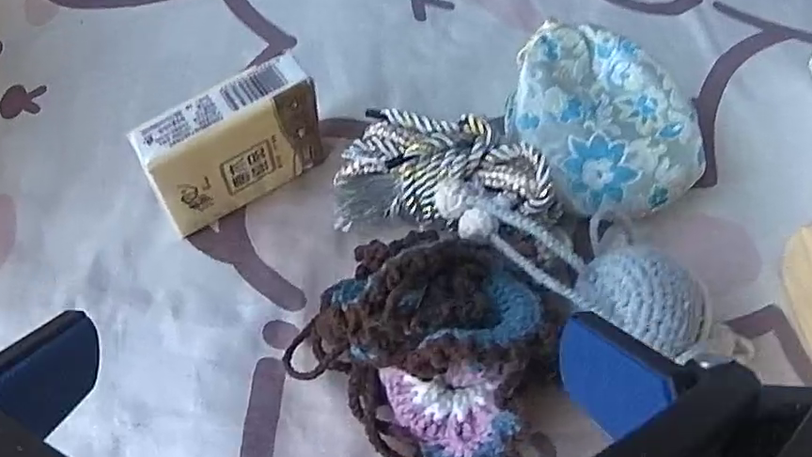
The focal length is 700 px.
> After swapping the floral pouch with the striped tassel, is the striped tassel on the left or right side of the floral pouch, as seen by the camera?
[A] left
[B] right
[B]
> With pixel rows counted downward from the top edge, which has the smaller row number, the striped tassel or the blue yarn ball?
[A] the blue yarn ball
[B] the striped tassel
[B]
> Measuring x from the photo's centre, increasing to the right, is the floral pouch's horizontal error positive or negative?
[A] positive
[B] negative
[A]
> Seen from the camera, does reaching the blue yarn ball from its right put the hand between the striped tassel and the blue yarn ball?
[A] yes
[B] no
[B]
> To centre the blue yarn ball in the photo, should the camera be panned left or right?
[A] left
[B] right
[B]
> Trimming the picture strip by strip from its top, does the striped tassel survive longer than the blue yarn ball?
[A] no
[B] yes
[A]
